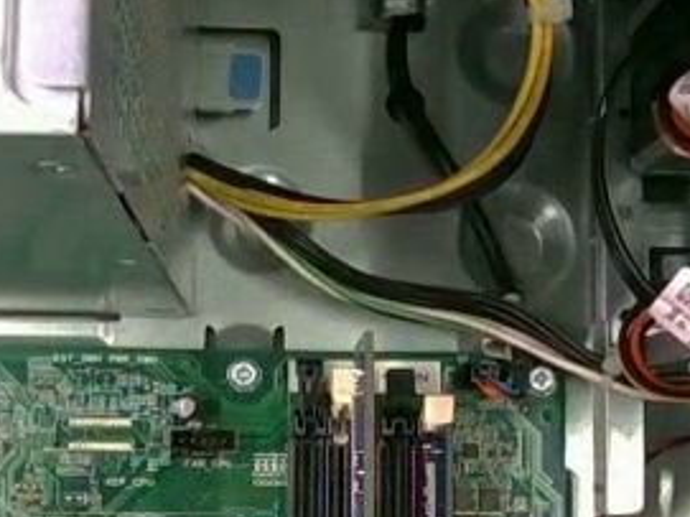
The spot at (599, 268) sits 0.26 m from the camera.
By my estimate, the green motherboard at (82, 472) is 0.24 m from the camera.
In this image, the depth of the spot at (434, 281) is roughly 0.26 m.
